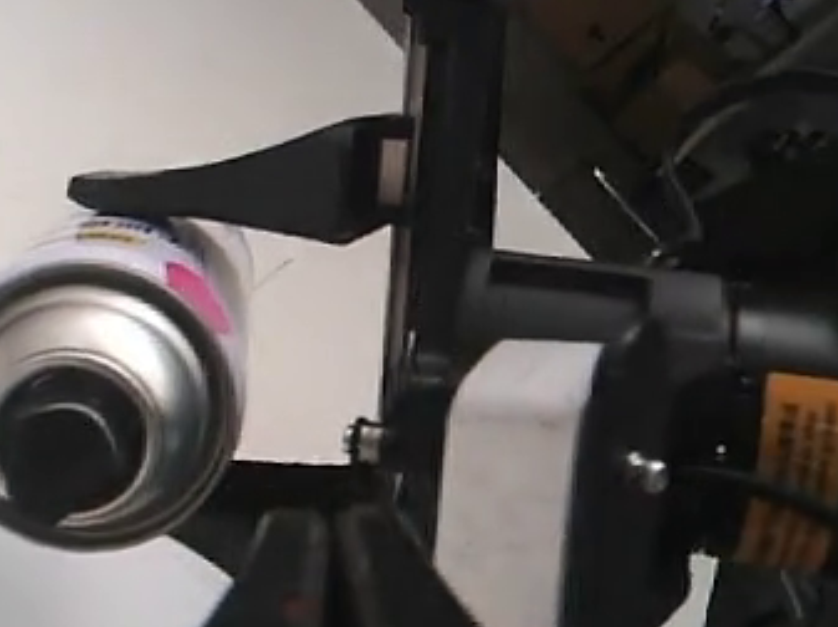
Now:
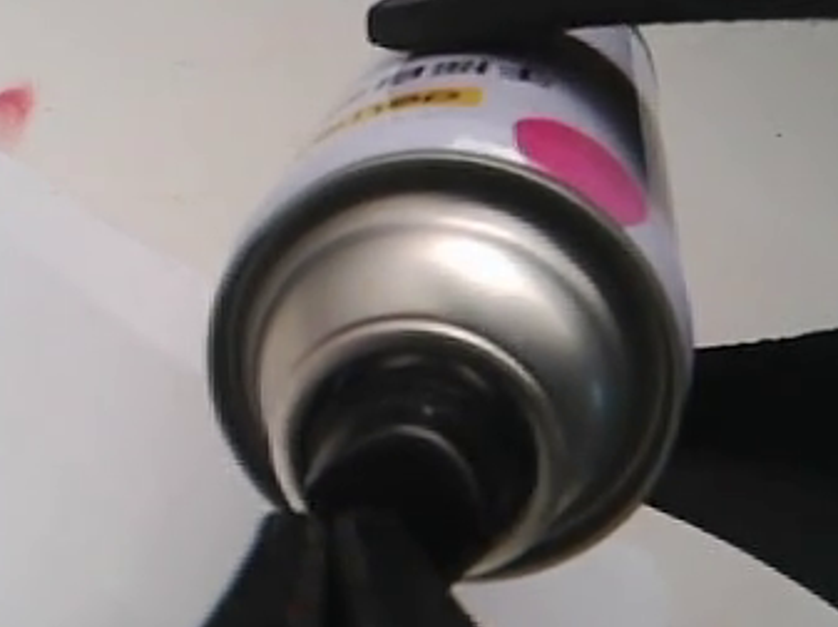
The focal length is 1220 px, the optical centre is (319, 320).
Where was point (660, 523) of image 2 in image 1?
hidden
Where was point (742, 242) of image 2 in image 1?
hidden
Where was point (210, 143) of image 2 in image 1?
[5, 259]
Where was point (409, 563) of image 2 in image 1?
on the gripper
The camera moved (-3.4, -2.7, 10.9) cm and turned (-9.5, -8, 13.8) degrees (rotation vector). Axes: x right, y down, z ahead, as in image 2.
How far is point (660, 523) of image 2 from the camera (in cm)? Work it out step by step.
Match in image 1: hidden, so can't triangulate
Depth by eye ~ 34.9 cm
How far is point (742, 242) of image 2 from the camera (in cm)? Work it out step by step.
Match in image 1: hidden, so can't triangulate
Depth by eye ~ 45.4 cm
